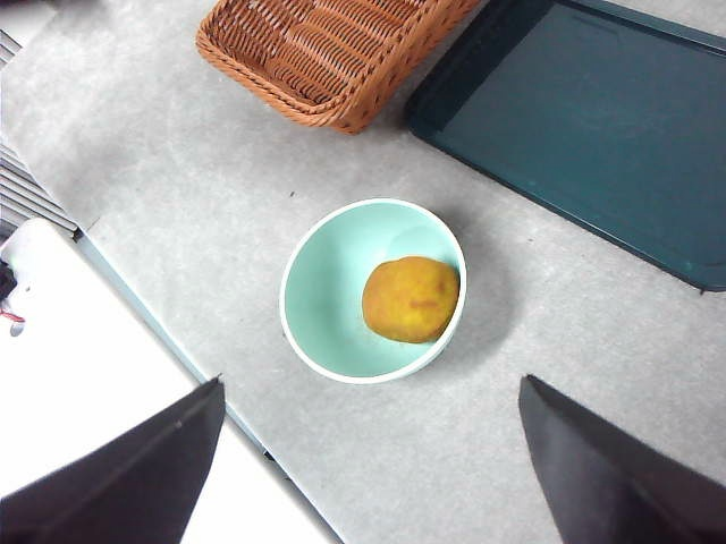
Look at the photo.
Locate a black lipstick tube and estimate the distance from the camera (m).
Not found
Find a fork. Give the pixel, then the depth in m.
Can't see any fork
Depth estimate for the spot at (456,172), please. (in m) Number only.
0.384
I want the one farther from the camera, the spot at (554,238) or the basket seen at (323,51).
basket seen at (323,51)
